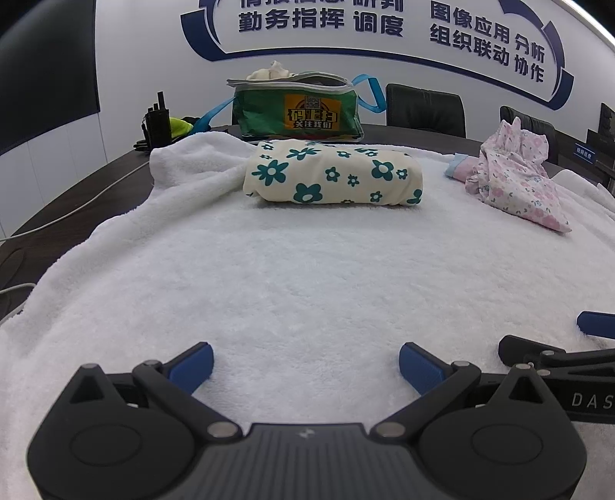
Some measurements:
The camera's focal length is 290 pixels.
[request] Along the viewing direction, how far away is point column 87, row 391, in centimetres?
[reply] Roughly 6.7 centimetres.
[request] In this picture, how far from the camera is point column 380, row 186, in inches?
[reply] I'd estimate 11.2 inches.
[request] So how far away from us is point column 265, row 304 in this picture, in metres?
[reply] 0.188 metres, roughly.
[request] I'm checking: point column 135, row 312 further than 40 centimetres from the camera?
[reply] Nope
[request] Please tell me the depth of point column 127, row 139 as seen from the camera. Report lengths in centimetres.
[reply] Close to 193.0 centimetres.
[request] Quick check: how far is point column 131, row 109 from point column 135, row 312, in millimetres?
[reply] Looks like 2678 millimetres.
